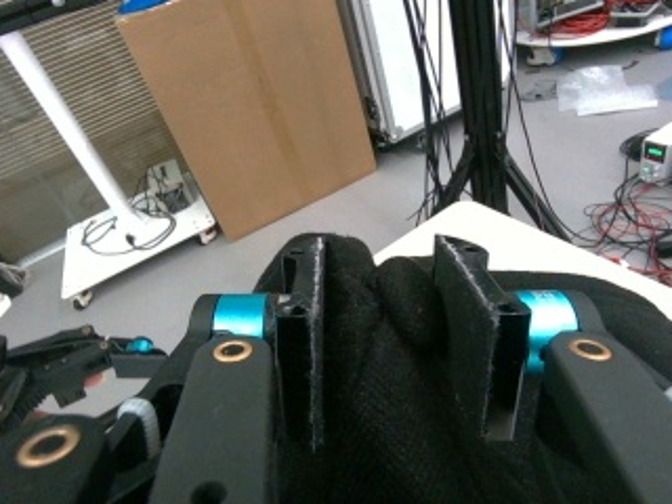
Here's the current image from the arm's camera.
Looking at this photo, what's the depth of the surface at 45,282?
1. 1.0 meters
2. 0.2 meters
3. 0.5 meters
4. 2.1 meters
4
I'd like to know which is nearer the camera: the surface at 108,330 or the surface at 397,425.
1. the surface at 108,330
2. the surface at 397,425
2
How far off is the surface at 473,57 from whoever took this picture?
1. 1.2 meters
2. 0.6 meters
1
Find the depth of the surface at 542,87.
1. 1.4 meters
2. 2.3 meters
2
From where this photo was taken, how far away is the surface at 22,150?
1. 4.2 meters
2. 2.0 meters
2
